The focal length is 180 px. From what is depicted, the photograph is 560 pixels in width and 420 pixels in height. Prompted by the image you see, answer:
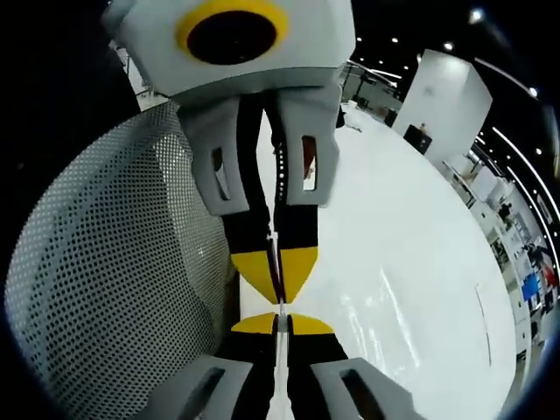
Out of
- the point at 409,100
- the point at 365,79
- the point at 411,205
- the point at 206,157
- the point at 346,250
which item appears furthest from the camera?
the point at 365,79

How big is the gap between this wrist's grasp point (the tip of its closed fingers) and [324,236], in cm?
14.7

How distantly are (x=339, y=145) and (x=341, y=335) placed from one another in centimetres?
53.0

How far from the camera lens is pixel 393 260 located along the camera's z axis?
0.858 ft

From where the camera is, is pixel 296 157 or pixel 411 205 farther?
pixel 411 205

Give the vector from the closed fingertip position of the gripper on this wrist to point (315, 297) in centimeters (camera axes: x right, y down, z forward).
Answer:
(2.8, 2.8, 7.0)

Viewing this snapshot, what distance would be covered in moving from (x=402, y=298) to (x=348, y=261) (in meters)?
0.11

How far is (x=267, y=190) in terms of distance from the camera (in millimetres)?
297

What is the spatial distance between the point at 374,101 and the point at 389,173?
534.9 cm

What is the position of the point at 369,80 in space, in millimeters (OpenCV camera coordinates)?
(2569, -4190, 3659)

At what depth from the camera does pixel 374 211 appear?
335mm

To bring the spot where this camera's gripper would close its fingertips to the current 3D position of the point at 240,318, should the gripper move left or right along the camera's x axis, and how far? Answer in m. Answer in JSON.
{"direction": "left", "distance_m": 0.052}

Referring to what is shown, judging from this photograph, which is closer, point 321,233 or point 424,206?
point 321,233

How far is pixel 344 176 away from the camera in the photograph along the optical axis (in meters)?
0.39

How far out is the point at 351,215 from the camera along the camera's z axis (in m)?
0.31

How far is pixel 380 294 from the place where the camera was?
215 mm

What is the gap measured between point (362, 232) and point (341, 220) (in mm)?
42

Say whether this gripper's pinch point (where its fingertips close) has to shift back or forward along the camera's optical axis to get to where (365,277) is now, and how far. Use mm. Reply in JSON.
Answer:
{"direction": "forward", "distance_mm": 101}

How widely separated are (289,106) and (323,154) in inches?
1.17

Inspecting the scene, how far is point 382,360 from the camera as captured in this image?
0.501 feet

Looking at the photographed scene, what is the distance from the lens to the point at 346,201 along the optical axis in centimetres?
33.0

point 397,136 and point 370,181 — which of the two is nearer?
point 370,181

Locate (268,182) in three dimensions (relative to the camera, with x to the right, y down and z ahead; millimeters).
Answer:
(-22, -72, 312)

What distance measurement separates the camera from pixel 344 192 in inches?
13.74

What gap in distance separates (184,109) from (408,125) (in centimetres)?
308.4

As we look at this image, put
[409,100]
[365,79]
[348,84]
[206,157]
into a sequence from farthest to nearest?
[348,84] → [365,79] → [409,100] → [206,157]

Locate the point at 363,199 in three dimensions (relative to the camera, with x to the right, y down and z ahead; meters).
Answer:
(0.170, -0.052, 0.353)
